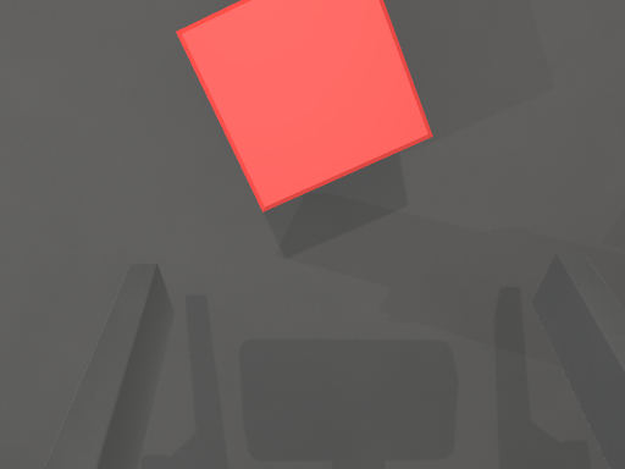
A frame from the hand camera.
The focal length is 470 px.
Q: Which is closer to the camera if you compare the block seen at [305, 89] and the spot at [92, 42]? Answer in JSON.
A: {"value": "block seen at [305, 89]"}
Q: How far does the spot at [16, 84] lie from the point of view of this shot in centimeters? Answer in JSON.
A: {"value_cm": 11.3}
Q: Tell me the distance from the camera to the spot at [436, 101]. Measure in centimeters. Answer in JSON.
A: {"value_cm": 11.7}
